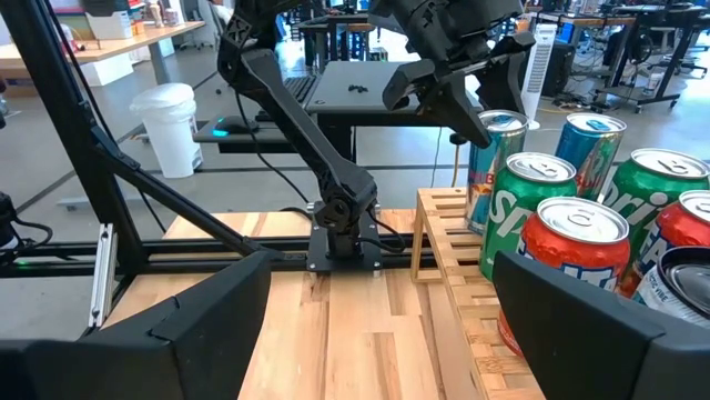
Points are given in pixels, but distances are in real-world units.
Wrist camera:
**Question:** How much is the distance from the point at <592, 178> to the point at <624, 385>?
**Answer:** 36 centimetres

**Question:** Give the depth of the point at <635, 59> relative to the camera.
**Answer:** 371 centimetres

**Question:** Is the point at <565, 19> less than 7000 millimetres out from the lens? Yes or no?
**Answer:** Yes

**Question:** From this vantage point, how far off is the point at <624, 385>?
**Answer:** 6 centimetres

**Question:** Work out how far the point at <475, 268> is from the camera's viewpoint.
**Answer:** 37 centimetres

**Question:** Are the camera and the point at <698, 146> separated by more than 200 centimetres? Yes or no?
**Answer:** Yes

